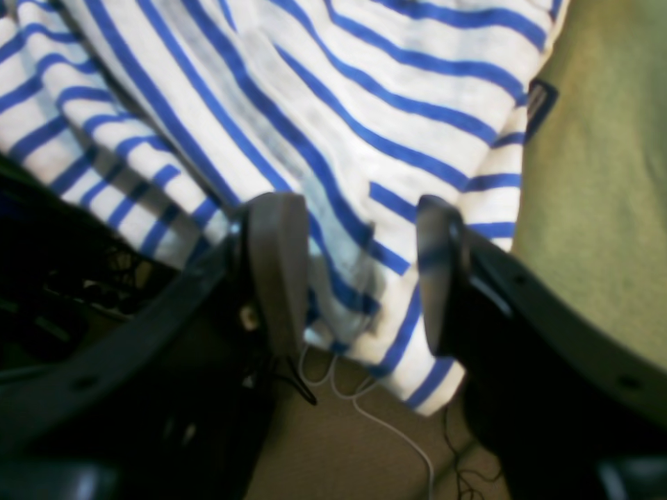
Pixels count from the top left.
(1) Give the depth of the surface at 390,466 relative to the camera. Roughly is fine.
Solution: Around 32 inches.
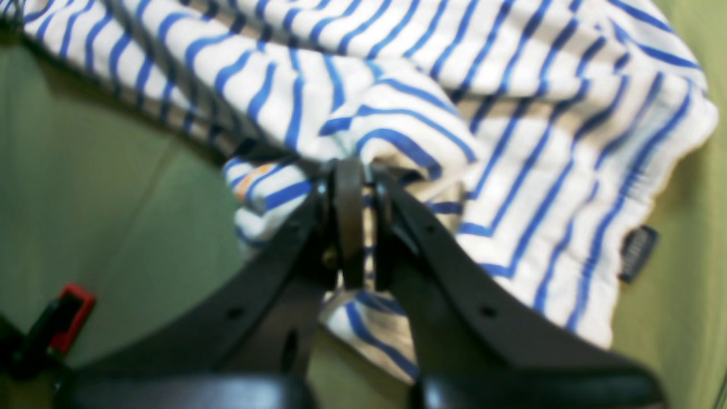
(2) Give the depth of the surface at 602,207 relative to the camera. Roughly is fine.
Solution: Around 7 inches.
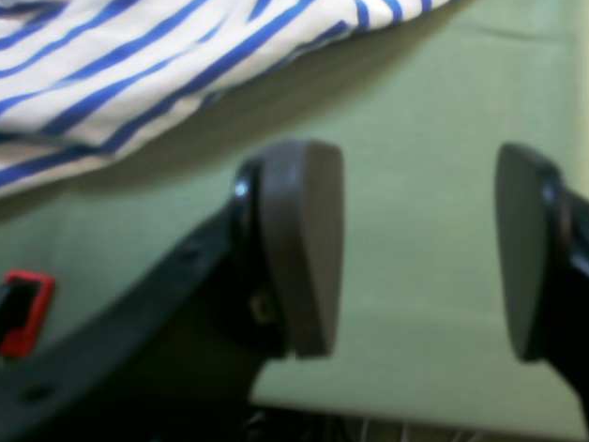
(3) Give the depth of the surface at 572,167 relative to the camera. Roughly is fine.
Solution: Around 9 inches.
